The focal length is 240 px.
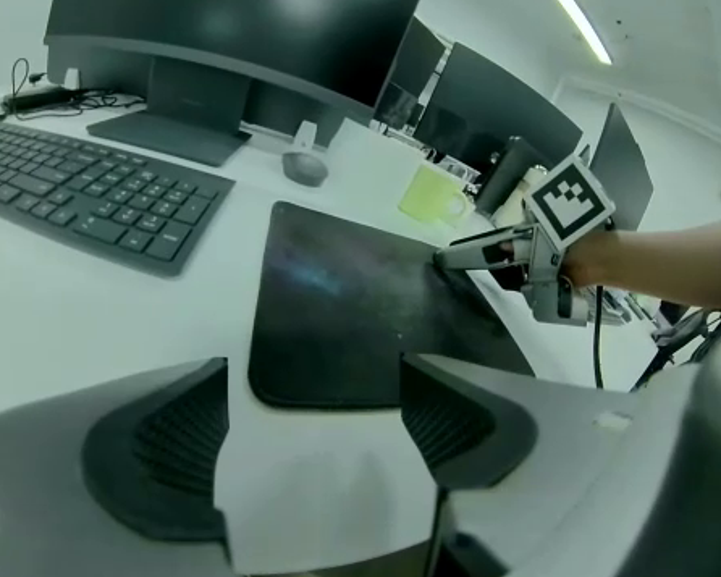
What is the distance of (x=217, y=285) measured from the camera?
13.8cm

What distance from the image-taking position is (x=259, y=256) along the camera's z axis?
174mm

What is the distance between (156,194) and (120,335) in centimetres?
11.4

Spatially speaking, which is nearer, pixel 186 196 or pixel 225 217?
pixel 186 196

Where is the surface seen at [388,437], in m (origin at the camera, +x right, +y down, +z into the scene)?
(0.017, 0.080, 0.128)

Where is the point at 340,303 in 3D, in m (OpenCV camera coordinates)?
(-0.014, 0.011, 0.177)

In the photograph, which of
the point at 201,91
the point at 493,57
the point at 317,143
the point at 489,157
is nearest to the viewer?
the point at 201,91

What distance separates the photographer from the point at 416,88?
684mm

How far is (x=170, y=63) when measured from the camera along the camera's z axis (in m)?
0.20

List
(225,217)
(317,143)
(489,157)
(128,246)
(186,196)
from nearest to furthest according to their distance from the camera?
(128,246)
(186,196)
(225,217)
(317,143)
(489,157)

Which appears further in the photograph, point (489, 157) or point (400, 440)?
point (489, 157)

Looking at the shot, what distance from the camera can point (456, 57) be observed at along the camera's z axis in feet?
1.79

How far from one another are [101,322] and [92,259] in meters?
0.05

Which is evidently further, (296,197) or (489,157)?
(489,157)

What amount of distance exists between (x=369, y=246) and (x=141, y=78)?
1.929ft

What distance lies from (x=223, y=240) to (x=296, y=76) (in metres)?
0.23

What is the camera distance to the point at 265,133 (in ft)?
1.39

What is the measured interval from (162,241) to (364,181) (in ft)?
0.99

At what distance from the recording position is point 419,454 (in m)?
0.13

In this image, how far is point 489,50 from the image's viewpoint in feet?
6.88

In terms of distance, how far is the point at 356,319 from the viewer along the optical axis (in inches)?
6.83

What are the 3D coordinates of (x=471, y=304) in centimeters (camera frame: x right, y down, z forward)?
(12.1, 2.0, 26.5)

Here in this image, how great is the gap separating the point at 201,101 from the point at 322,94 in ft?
0.67
